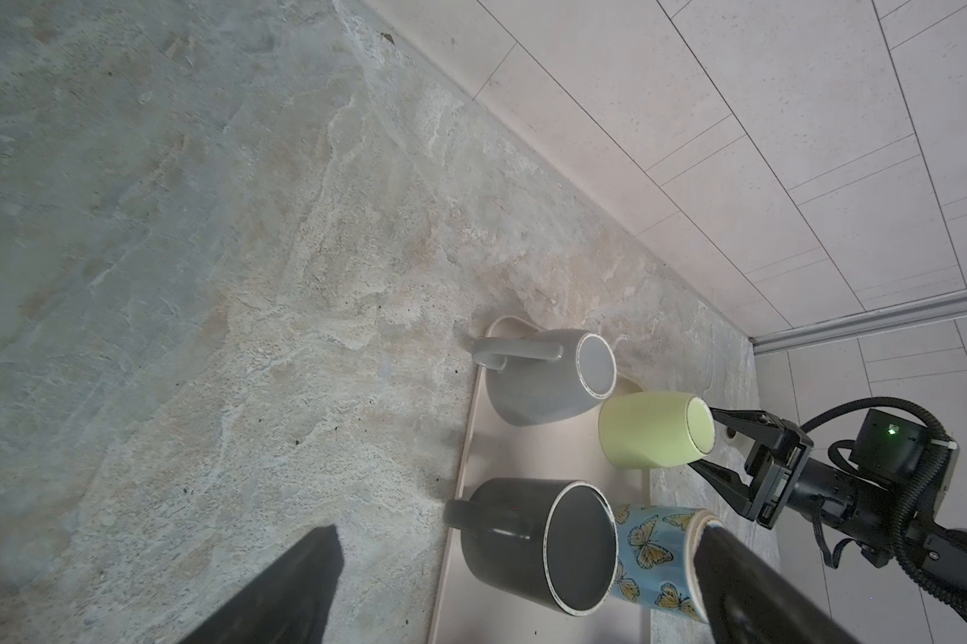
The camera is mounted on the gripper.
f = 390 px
Picture a shutter sliding up over the image from the bottom. Which gets covered first: the light green mug located at [655, 427] or the blue mug located at [659, 530]?
(a) the blue mug
(b) the light green mug

a

Suppose a camera move to centre the blue mug located at [659, 530] is too small. Which side of centre will the blue mug located at [659, 530] still be on, right or left?
(a) right
(b) left

a

Is the horizontal gap from the light green mug located at [655, 427] to the right edge bigger than half the image width?
(a) yes
(b) no

b

Measuring sideways from the blue mug located at [659, 530], which edge of the frame, right or left, could a ruler reach only in the longest distance?
(a) right
(b) left

b

